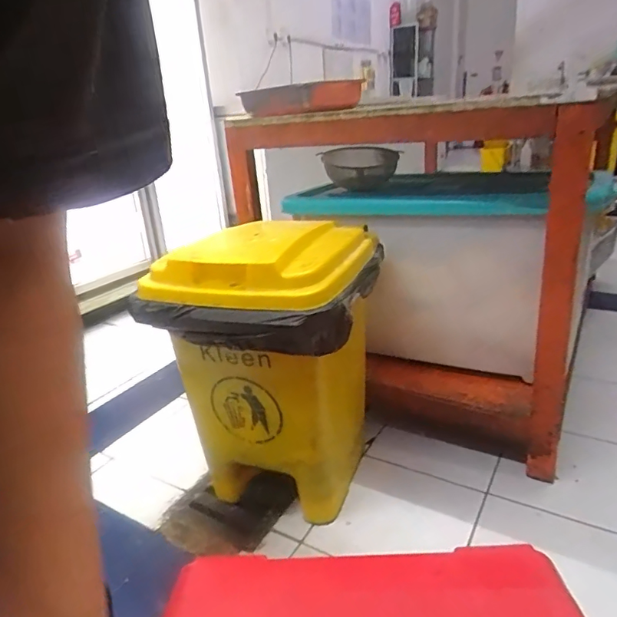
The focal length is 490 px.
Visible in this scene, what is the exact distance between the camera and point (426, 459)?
1.234 meters

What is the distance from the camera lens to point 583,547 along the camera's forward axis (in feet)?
3.206

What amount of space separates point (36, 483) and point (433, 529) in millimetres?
981

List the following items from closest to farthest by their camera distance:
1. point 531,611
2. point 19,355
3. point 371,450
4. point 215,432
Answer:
1. point 19,355
2. point 531,611
3. point 215,432
4. point 371,450

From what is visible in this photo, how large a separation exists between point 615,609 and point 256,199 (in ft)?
3.725

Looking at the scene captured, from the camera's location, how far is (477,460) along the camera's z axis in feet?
3.987

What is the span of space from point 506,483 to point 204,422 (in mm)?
740

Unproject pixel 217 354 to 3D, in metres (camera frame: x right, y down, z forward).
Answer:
(-0.173, 0.088, 0.927)

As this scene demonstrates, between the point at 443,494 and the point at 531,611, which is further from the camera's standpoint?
the point at 443,494

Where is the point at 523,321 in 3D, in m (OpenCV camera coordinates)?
(0.511, 0.032, 1.156)

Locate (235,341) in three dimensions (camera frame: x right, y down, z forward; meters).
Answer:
(-0.125, 0.057, 0.837)

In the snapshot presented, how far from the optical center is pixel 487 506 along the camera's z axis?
3.610 feet

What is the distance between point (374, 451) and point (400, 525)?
24.9 centimetres

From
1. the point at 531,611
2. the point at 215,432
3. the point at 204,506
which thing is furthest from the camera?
the point at 204,506

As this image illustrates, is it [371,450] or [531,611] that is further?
[371,450]

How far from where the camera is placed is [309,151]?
129.6 cm

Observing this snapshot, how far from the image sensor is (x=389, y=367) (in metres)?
1.326

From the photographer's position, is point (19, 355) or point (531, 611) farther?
point (531, 611)

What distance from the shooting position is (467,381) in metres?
1.197

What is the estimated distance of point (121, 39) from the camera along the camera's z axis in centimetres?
24.4

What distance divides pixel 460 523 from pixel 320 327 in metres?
0.569

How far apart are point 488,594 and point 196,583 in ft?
1.169

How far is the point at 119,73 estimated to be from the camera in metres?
0.245
